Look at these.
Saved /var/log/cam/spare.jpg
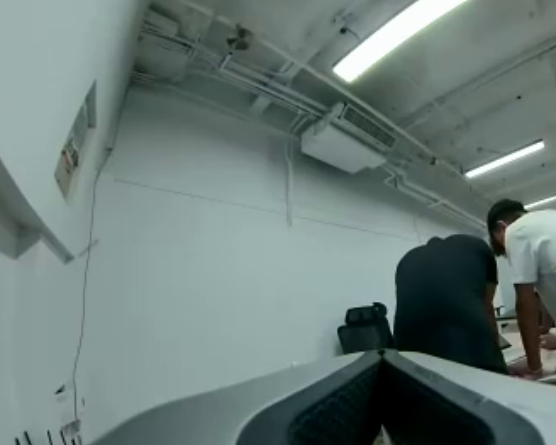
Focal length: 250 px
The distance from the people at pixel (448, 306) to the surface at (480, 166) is 3.20 m.
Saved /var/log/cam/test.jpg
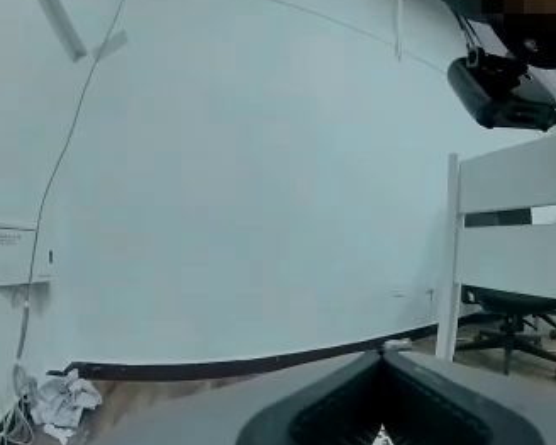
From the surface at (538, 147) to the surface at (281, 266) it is 1.14 m.
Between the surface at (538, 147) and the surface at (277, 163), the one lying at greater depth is the surface at (277, 163).
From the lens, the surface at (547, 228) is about 0.22 m away.
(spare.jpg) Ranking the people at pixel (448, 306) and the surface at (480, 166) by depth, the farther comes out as the surface at (480, 166).
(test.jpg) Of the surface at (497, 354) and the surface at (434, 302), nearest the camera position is the surface at (497, 354).
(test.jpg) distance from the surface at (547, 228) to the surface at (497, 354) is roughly 1.32 m
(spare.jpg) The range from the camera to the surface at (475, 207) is 4.82 m.
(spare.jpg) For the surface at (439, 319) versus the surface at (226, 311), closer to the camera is the surface at (439, 319).
